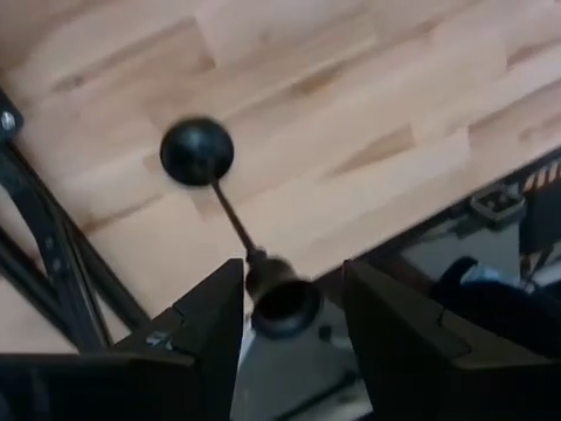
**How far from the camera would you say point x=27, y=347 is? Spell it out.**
Thirty-seven centimetres.

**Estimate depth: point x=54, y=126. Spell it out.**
Thirty centimetres.

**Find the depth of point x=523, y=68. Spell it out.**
Forty-five centimetres.

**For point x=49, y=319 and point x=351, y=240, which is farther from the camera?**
Point x=351, y=240.

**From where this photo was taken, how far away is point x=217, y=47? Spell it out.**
Thirty-two centimetres.

